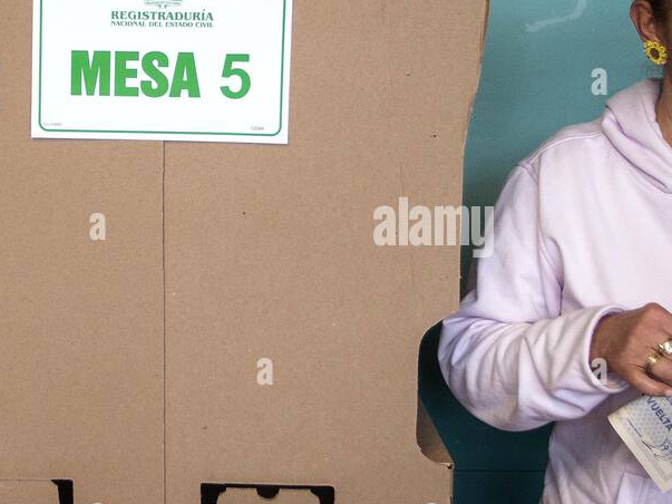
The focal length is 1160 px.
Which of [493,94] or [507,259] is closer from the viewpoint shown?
[507,259]

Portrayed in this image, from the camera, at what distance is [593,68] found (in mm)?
2007

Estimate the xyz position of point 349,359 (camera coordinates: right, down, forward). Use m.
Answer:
(0.02, 0.13, 1.35)

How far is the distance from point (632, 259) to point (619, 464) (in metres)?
0.25

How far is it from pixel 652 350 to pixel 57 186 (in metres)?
0.70

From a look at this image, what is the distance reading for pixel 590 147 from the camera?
1.41 metres

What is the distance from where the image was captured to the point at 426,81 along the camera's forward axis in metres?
1.32

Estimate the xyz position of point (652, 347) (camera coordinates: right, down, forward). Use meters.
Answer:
(0.34, 0.10, 1.23)

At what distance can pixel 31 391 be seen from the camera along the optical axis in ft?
4.55

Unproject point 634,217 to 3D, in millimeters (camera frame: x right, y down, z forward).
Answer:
(361, -41, 1376)

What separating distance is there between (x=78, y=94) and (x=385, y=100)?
35 cm

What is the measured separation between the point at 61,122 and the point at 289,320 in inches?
13.5

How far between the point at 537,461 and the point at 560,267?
78 cm

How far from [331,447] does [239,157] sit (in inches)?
14.0

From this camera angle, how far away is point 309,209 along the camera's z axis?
1340 millimetres

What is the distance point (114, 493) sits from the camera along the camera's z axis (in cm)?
139

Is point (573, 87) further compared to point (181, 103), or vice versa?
point (573, 87)

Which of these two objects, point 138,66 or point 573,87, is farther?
point 573,87

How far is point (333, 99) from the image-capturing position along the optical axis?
1.33 meters

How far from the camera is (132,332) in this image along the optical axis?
4.49 feet

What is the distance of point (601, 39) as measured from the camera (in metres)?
2.00
